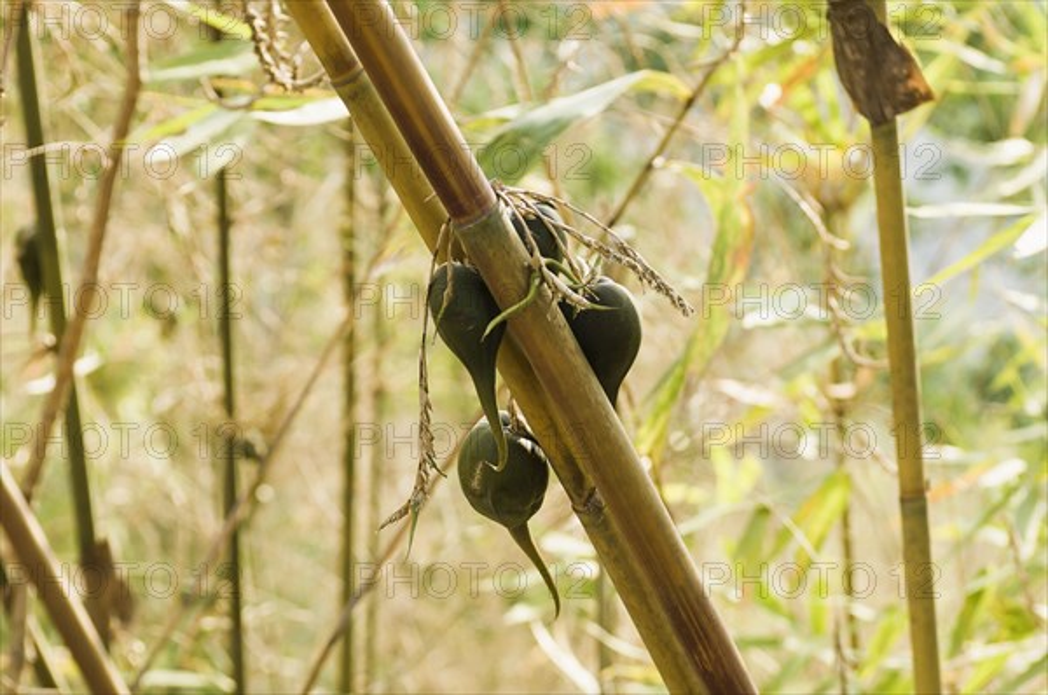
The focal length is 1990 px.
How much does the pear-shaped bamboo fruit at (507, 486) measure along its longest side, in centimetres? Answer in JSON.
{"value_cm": 10.7}

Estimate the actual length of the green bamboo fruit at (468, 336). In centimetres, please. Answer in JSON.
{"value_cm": 10.1}

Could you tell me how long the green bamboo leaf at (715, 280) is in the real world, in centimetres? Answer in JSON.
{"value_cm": 27.0}

